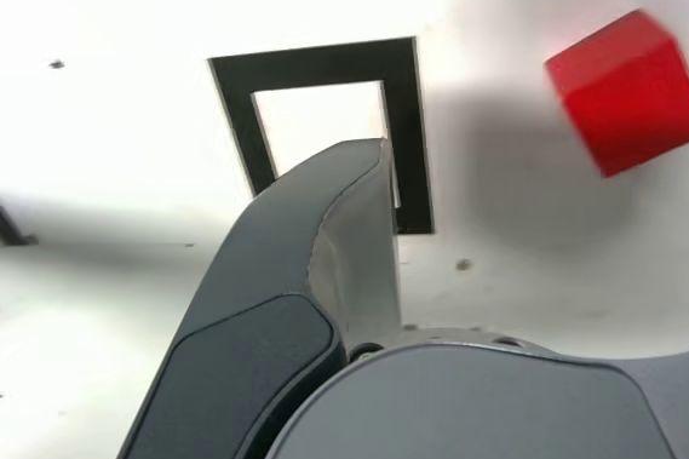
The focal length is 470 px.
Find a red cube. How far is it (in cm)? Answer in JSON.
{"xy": [629, 93], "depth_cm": 16.0}
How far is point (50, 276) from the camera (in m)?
0.323
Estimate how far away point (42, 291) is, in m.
0.333
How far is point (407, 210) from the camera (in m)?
0.250
